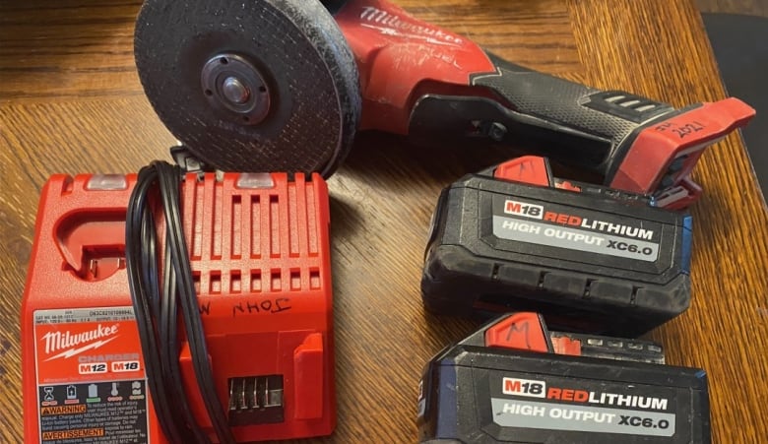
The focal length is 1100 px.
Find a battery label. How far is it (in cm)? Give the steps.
Position in the image: (582, 406)
Edge pixels: (491, 400), (674, 413)
Size in pixels = √((674 − 491)² + (413 − 400)²) = 183 px
Physical size ≈ 8.5 cm
Depth = focal length × physical size / size in pixels = 1100 × 8.5 / 183 = 51.1 cm
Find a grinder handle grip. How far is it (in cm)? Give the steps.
Position in the image: (573, 111)
Edge pixels: (473, 76), (675, 111)
Size in pixels = √((675 − 473)² + (111 − 76)²) = 205 px
Physical size ≈ 11.1 cm
Depth = focal length × physical size / size in pixels = 1100 × 11.1 / 205 = 59.6 cm
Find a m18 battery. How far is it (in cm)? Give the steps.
Position in the image: (555, 251)
Edge pixels: (429, 235), (687, 271)
Size in pixels = √((687 − 429)² + (271 − 235)²) = 260 px
Physical size ≈ 13.0 cm
Depth = focal length × physical size / size in pixels = 1100 × 13.0 / 260 = 55.0 cm
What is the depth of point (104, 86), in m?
0.640
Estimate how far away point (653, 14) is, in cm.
69.2
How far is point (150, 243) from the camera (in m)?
0.507
